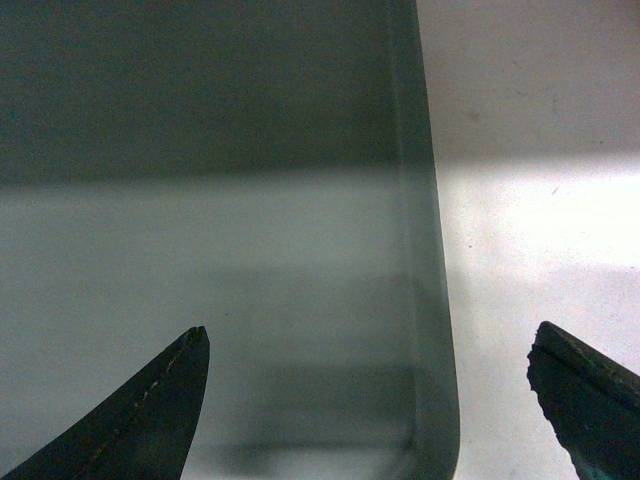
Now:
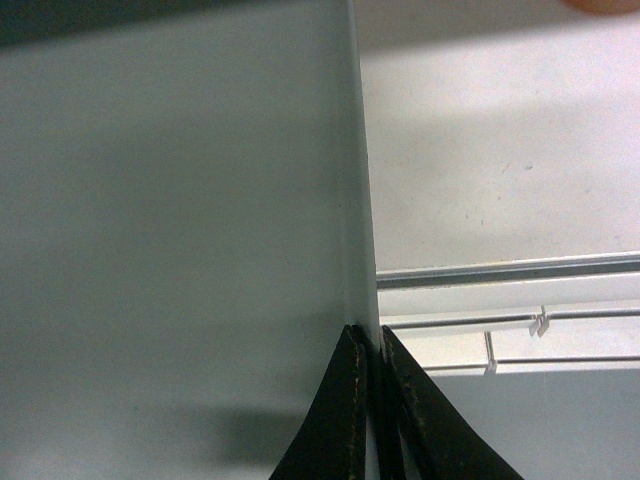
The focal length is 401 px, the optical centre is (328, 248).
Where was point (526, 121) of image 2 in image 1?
[615, 296]
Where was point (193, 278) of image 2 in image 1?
out of view
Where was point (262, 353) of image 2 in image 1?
out of view
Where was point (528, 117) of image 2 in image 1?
[618, 290]
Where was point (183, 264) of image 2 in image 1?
out of view
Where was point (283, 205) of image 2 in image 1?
out of view
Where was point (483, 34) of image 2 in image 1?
[542, 139]
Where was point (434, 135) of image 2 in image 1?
[466, 307]
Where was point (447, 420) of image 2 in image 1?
on the gripper
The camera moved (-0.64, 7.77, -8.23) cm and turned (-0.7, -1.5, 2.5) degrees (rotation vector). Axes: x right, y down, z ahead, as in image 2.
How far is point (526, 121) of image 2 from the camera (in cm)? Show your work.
Same point in image 1: (615, 296)
Lens distortion: small
Without the rotation = (615, 296) rotated by (0.7, 1.5, -2.5) degrees = (633, 279)
Disparity in y = 279 - 121 = 158 px
Pixels from centre = 279 - 248 = 31 px
Depth = (focal length × move down - pixels from centre × move ahead) / disparity = (401 × 7.77 - 31 × (-8.23)) / 158 = (3115.77 - (-255.13)) / 158 = 3370.9 / 158 = 21.3 cm
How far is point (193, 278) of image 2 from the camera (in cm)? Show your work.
Same point in image 1: out of view, so can't triangulate
Depth ≈ 11.9 cm
